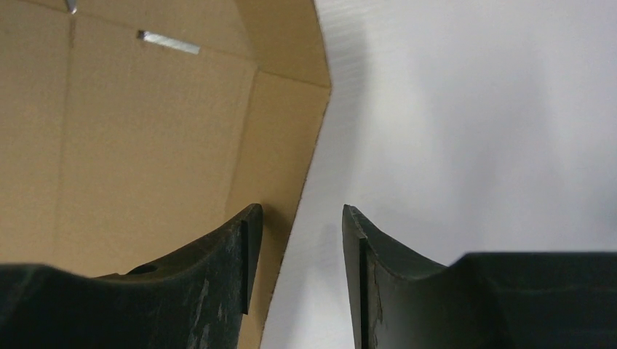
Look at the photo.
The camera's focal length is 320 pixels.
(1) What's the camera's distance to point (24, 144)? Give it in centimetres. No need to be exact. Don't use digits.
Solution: sixteen centimetres
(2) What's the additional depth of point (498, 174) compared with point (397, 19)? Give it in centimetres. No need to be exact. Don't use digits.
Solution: three centimetres
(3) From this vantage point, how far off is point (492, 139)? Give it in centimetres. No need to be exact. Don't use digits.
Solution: eighteen centimetres
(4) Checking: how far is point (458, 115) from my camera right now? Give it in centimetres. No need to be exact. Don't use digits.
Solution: eighteen centimetres
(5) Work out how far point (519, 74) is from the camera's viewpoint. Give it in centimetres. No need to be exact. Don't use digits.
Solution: seventeen centimetres
